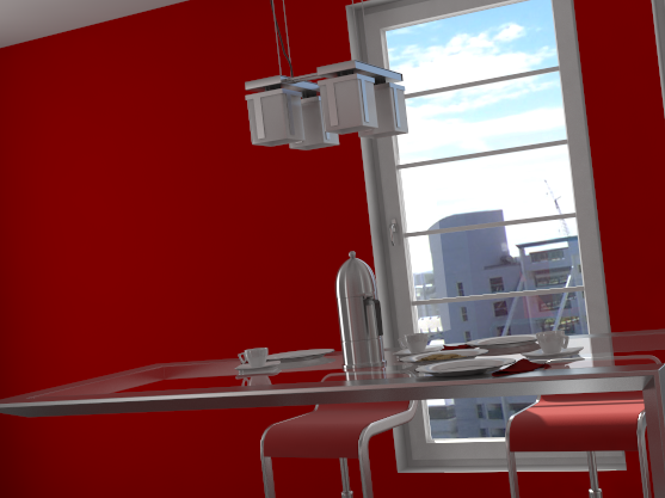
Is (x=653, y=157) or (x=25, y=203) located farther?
(x=25, y=203)

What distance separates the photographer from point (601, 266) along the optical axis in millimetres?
4416

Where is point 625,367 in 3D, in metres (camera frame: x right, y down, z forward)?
(0.57, 0.23, 2.06)

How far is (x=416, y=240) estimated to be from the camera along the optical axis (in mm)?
4782

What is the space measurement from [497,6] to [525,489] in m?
2.06

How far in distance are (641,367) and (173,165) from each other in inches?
137

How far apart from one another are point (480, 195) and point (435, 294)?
0.49 m

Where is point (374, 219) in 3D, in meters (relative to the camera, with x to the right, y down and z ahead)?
(0.19, -0.13, 4.79)

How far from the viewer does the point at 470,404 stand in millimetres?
4696

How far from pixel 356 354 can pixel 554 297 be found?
2121 millimetres

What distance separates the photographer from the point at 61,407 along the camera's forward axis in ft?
8.57

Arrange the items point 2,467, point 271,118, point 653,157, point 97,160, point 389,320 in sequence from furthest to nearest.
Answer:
point 2,467, point 97,160, point 389,320, point 653,157, point 271,118

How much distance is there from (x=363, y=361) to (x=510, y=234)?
2145 mm

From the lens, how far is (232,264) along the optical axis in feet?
16.6

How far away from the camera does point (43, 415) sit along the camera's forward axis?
8.88ft

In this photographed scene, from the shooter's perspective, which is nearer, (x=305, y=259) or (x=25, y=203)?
(x=305, y=259)

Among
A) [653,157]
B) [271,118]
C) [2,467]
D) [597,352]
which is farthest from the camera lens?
[2,467]

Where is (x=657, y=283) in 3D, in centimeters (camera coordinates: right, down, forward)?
(128, 14, 422)

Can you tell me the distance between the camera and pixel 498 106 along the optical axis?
15.1ft

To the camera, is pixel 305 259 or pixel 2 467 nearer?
pixel 305 259

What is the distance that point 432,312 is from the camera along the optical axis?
4.76 metres

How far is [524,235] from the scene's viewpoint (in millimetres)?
4567

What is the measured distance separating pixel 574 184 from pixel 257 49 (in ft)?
5.25
